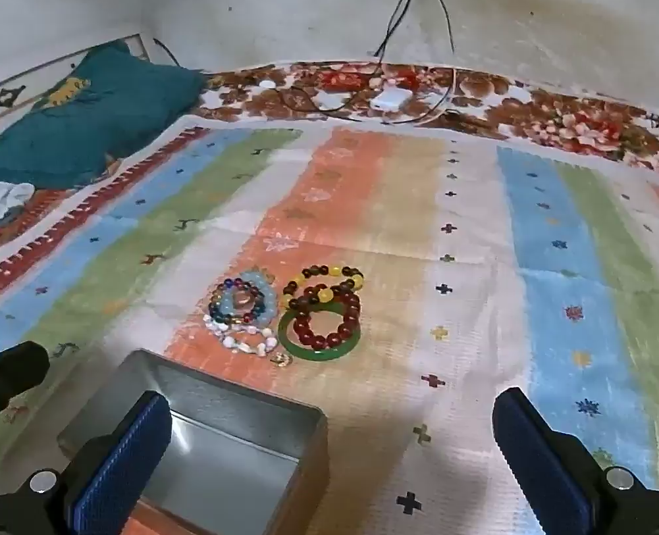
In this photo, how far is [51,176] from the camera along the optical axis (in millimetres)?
646

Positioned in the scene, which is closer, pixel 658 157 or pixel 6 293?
pixel 6 293

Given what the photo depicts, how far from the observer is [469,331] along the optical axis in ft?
1.12

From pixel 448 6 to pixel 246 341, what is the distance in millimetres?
997

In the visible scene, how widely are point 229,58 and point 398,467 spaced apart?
4.136 ft

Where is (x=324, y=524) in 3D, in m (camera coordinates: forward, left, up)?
(0.209, 0.004, -0.155)

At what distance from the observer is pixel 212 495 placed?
0.23 m

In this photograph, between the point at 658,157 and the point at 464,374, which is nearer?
the point at 464,374

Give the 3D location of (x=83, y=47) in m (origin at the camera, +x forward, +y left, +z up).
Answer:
(0.904, 0.724, 0.658)

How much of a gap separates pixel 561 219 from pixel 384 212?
0.828 ft

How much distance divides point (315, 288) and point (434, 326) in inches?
4.59

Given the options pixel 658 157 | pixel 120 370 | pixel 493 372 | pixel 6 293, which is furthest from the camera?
pixel 658 157

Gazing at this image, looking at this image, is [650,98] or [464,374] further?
[650,98]

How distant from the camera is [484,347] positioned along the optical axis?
0.33m

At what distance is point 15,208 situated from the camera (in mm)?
584

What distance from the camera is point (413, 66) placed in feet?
3.24

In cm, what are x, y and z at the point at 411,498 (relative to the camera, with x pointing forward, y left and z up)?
(21.5, -5.0, -14.1)

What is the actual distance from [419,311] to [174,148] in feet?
2.12

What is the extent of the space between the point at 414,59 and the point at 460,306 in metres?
0.88

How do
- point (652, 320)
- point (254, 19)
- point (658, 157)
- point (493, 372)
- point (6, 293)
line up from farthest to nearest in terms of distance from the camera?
point (254, 19), point (658, 157), point (6, 293), point (652, 320), point (493, 372)

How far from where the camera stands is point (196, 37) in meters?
1.12

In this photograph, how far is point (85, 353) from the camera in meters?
0.33

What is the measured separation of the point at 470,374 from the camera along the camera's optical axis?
11.89 inches
